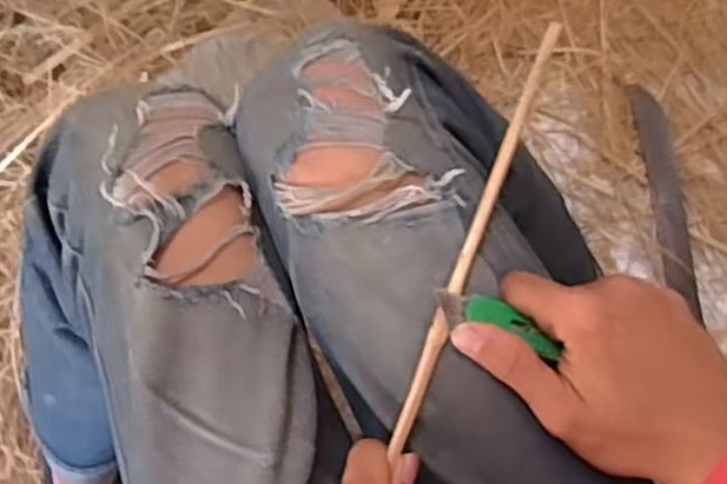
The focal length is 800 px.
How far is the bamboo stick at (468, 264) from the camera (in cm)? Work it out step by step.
Edges: (553, 22), (391, 460)
Actual size ≈ 24.3 cm
Apparent size = sqrt((553 - 391)^2 + (460 - 22)^2) = 467 px
Depth = focal length * actual size / apparent size = 800 * 24.3 / 467 = 41.6 cm
